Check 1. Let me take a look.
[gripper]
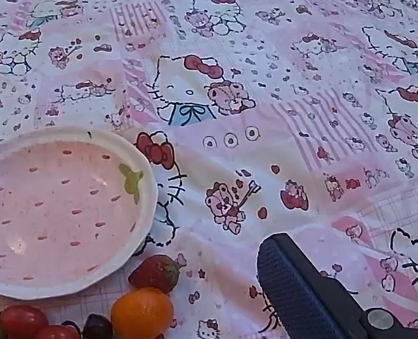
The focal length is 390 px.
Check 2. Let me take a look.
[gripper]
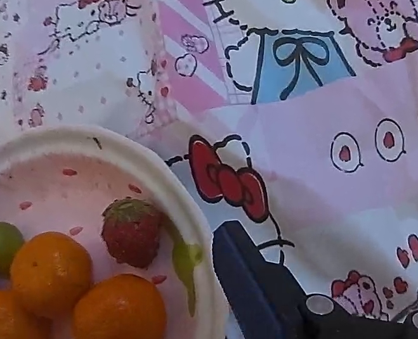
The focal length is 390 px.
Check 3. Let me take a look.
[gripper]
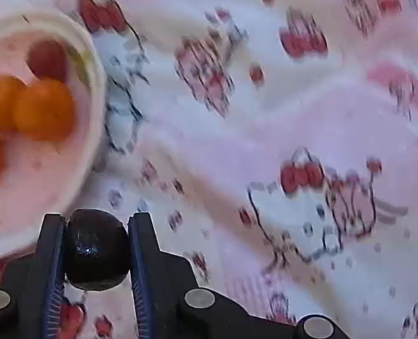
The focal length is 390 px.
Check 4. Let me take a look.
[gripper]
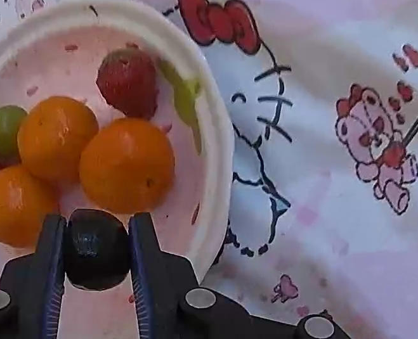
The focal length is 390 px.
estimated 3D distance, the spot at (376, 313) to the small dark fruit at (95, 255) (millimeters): 103
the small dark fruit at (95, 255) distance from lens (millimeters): 107
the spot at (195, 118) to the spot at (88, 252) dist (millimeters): 85
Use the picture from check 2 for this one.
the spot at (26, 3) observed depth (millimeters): 262
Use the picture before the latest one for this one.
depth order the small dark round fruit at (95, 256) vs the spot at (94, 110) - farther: spot at (94, 110)
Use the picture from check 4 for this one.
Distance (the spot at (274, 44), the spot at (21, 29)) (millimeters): 153
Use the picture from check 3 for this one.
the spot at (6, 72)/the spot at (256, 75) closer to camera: spot at (256, 75)
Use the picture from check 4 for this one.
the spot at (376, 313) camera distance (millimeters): 130
